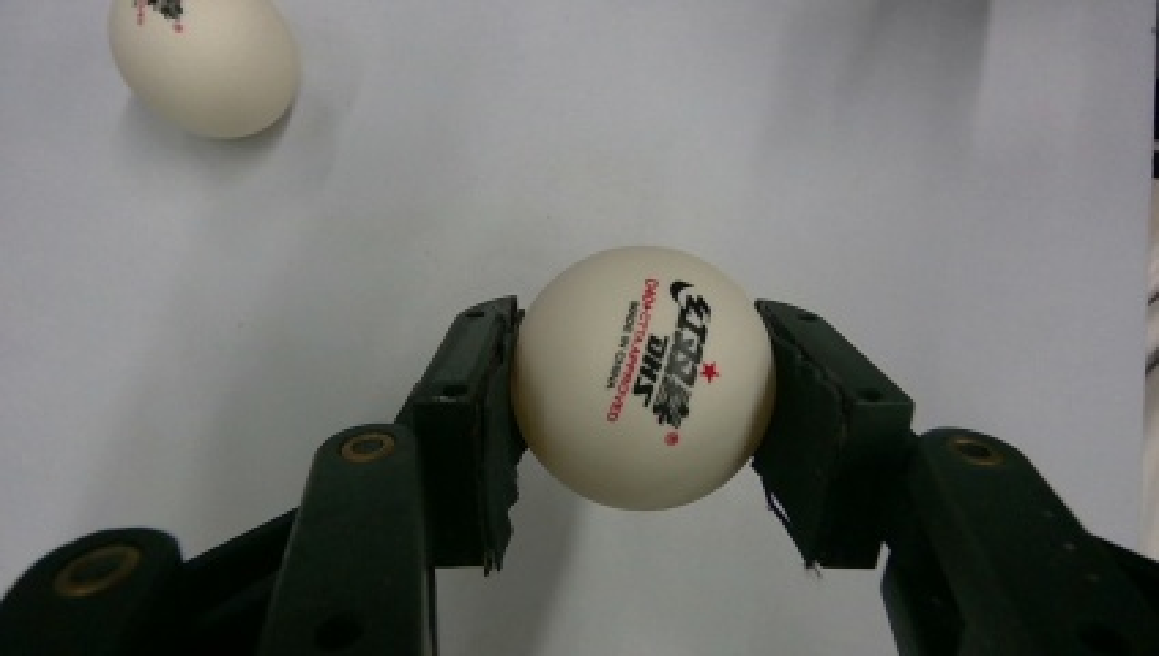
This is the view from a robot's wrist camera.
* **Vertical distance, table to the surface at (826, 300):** 0.0 centimeters
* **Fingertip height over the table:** 4.9 centimeters
